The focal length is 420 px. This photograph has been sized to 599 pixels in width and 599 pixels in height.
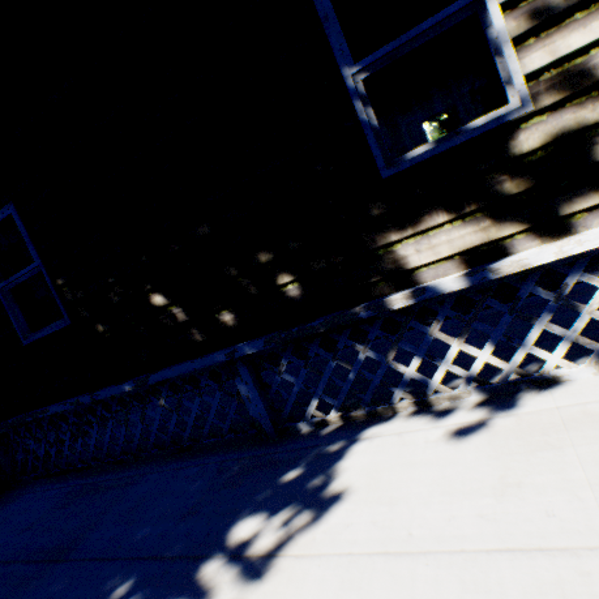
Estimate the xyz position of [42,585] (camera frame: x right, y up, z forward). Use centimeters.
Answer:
(-215, -238, 329)

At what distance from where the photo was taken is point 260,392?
4.30m

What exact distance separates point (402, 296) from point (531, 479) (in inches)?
58.1

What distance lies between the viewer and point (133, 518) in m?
3.80

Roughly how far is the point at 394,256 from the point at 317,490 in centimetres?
191

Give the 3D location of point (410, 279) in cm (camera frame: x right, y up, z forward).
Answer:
(88, 15, 346)

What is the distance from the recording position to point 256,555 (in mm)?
2713

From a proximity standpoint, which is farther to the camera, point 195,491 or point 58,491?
point 58,491

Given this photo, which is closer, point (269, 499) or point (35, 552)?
point (269, 499)

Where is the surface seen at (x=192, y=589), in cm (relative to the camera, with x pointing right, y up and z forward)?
(-69, -187, 262)

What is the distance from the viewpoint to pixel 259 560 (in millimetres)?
2656

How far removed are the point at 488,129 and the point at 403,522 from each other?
104 inches

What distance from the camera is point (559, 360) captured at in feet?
11.0

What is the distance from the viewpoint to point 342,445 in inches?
144

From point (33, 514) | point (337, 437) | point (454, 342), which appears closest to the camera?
point (454, 342)

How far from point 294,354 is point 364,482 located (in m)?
1.41

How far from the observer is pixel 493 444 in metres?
2.93

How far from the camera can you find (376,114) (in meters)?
12.0

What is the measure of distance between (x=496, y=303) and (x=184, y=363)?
2.98 m

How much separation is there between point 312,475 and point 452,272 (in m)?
1.96

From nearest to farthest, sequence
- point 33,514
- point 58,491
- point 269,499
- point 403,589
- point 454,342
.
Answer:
point 403,589, point 269,499, point 454,342, point 33,514, point 58,491

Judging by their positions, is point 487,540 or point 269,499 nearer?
point 487,540

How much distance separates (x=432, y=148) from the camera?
314cm
